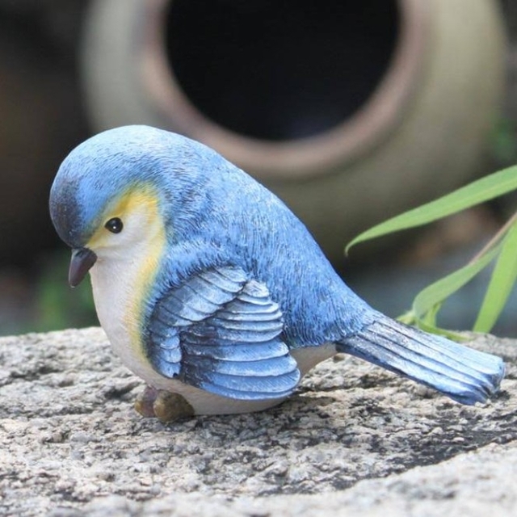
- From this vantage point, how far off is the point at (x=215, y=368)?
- about 20.0 in
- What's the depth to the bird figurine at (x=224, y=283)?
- about 20.0 in
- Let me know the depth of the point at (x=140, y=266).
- about 20.2 in
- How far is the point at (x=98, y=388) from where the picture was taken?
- about 23.1 in
